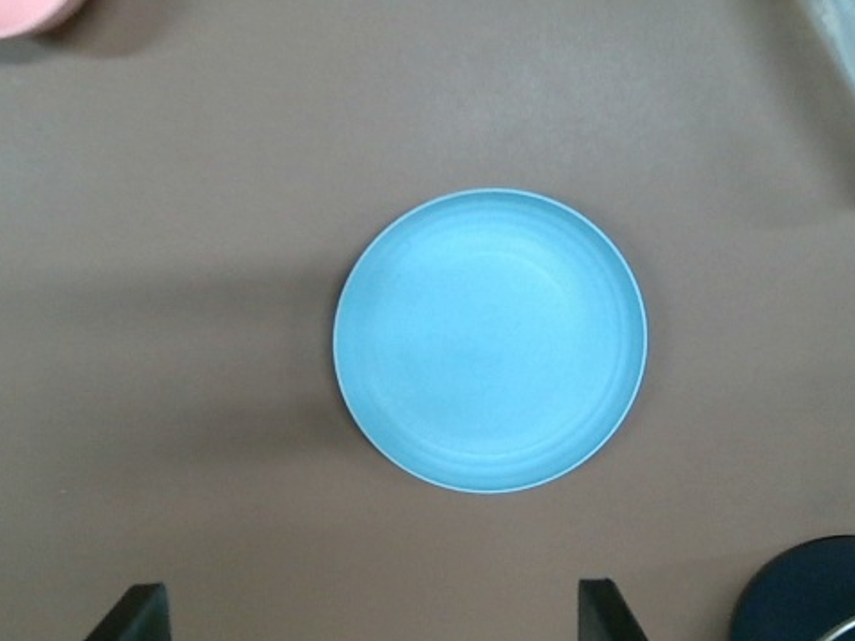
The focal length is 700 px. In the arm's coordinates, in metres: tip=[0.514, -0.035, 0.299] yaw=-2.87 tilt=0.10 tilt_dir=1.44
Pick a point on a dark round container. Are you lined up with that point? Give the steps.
Dark round container: at (848, 622)
Going straight down, the gripper lands at: (418, 333)
Error right in the picture ~ 0.254 m
Error up in the picture ~ -0.160 m
Picture right, in the arm's axes = (cos(yaw), sin(yaw)) = (cos(-2.87), sin(-2.87)) = (-0.963, -0.268)
Picture up, in the arm's axes = (-sin(yaw), cos(yaw)) = (0.268, -0.963)
Move = error right * picture right + error up * picture up = 0.254 * (-0.963, -0.268) + (-0.160) * (0.268, -0.963) = (-0.287, 0.086) m
Target = tip + move = (0.514, -0.035) + (-0.287, 0.086) = (0.227, 0.051) m
Length of the move = sqrt((-0.287)**2 + 0.086**2) = 0.300 m
Lined up (within 0.02 m)? 0.300 >= 0.02, so no
